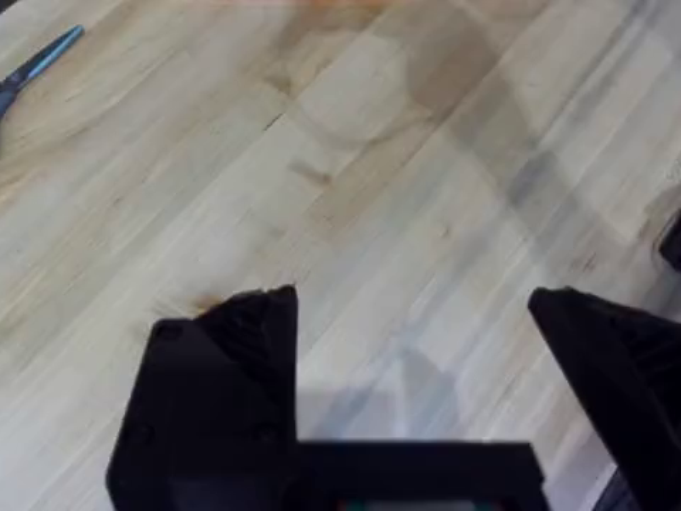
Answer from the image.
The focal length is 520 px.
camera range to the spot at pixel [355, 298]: 48.9 cm
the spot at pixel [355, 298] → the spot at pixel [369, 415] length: 10.5 cm
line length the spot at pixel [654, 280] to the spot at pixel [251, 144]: 41.9 cm
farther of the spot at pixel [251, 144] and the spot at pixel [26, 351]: the spot at pixel [251, 144]
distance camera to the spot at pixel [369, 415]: 45.7 cm
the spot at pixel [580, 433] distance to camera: 47.5 cm
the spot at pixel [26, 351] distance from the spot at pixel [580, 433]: 49.9 cm
